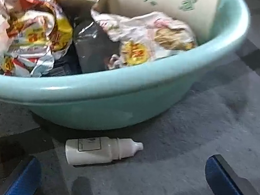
Can you estimate how long the small white dropper bottle near 102,150 is (cm)? Roughly is fine. Reply in plain English.
Answer: Maybe 6 cm.
How wide is the small white dropper bottle near 102,150 from the gripper's point of view (cm)? Roughly is fine. Reply in plain English.
Answer: Roughly 2 cm.
Is the small white dropper bottle near 102,150 nearer the camera than the teal basin near 95,89, or is it the reverse? Reply in plain English.
Answer: Should be the teal basin.
